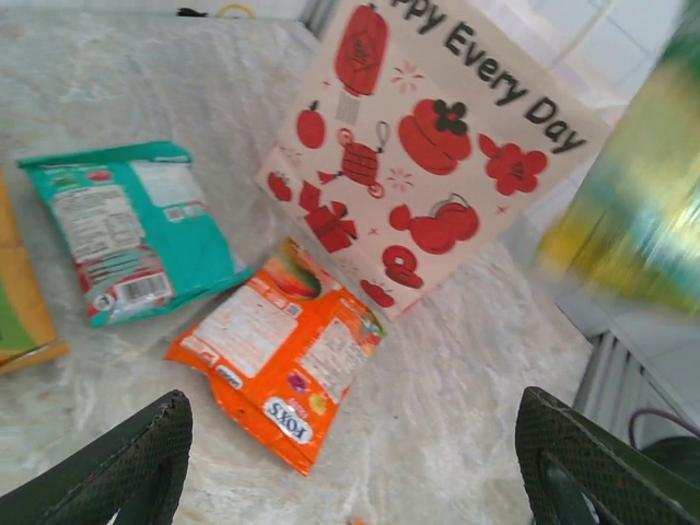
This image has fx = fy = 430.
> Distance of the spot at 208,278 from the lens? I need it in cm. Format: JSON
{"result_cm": 34.2}
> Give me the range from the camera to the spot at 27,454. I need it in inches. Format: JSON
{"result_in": 9.7}
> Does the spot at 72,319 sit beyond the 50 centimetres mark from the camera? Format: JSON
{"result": false}
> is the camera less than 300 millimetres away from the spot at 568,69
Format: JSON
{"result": false}
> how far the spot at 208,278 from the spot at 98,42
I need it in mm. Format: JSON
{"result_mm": 316}
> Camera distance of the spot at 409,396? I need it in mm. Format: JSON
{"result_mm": 410}
